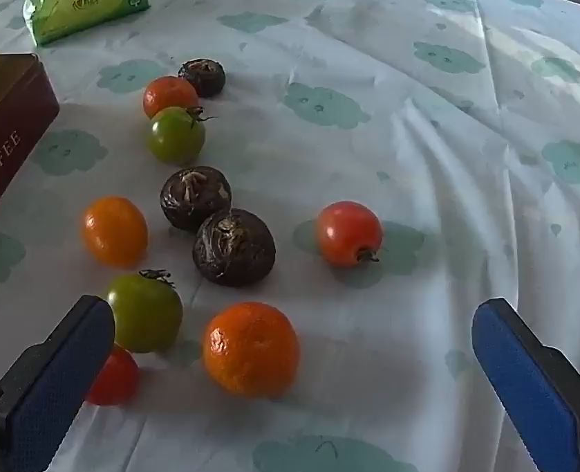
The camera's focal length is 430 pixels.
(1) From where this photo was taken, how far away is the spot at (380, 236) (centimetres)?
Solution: Around 20.7 cm.
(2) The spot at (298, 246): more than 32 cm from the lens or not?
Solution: No.
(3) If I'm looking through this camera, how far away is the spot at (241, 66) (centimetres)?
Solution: Around 32.2 cm.
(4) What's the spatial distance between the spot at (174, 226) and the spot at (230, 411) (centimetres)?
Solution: My estimate is 10.4 cm.
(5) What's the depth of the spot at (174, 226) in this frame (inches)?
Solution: 9.0 in.
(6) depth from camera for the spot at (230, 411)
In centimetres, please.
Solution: Depth: 17.8 cm.
